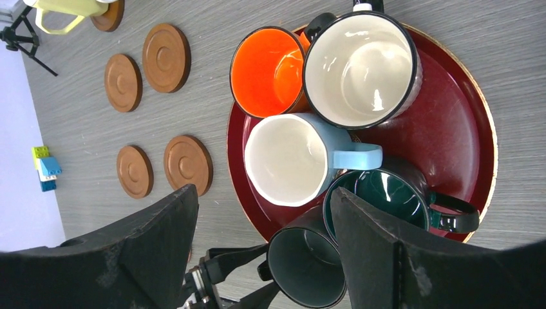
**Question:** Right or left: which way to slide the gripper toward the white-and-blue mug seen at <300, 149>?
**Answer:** right

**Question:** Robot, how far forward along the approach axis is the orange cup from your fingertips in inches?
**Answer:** 8.2

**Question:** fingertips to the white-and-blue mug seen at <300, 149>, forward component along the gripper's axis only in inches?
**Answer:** 3.8

